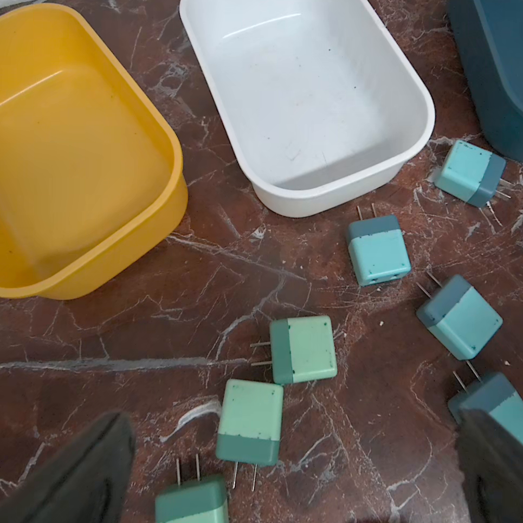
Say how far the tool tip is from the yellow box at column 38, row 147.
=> approximately 0.368m
